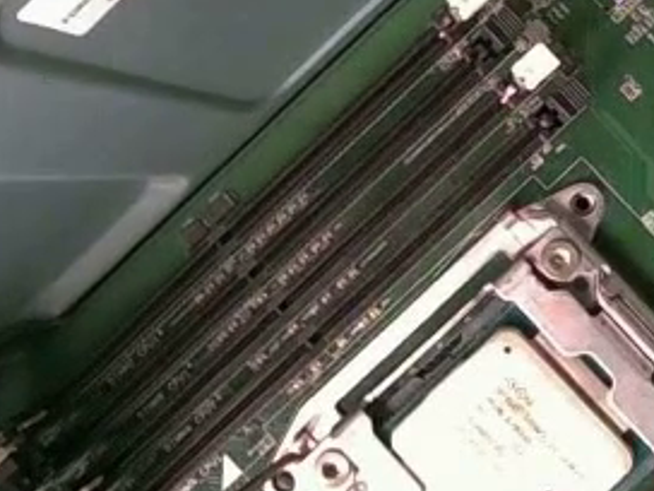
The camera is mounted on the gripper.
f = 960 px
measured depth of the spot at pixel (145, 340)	9.2 in
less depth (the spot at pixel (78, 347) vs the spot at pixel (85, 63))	the spot at pixel (85, 63)
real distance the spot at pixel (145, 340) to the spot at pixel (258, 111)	2.4 in
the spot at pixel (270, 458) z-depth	9.0 in
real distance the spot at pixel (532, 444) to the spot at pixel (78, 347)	4.3 in
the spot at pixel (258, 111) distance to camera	8.5 in
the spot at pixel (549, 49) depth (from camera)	8.0 in
